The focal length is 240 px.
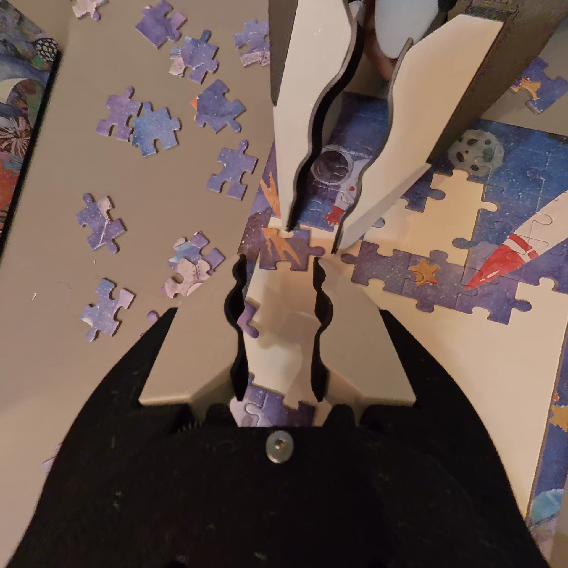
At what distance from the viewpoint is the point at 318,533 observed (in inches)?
1.56

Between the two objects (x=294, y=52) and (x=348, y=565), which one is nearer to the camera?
(x=348, y=565)

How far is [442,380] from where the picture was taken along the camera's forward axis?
0.07 metres

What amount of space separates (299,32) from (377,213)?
0.08 meters

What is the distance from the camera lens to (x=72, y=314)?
0.17 metres

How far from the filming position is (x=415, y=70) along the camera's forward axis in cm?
8.5

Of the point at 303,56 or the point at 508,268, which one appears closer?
the point at 303,56

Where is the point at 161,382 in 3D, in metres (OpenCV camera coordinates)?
(-0.034, 0.027, 0.066)

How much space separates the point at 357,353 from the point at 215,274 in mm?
72

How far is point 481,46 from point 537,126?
12.5cm

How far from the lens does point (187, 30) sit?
0.18 meters

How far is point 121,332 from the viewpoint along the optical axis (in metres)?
0.16

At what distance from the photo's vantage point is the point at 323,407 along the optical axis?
0.15 m

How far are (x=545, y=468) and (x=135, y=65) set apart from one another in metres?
0.38

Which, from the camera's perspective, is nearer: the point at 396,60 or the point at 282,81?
the point at 282,81

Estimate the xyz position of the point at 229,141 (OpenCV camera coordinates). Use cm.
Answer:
(-3.9, -10.1, 16.9)

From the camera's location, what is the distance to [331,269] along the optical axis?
119 mm

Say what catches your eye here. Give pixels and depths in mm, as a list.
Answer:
- rocket (507,255): 145 mm
- star strip (421,270): 149 mm
- grey table (61,215): 173 mm
- astronaut block (333,172): 160 mm
- picture box (18,123): 171 mm
- puzzle tray (467,367): 141 mm
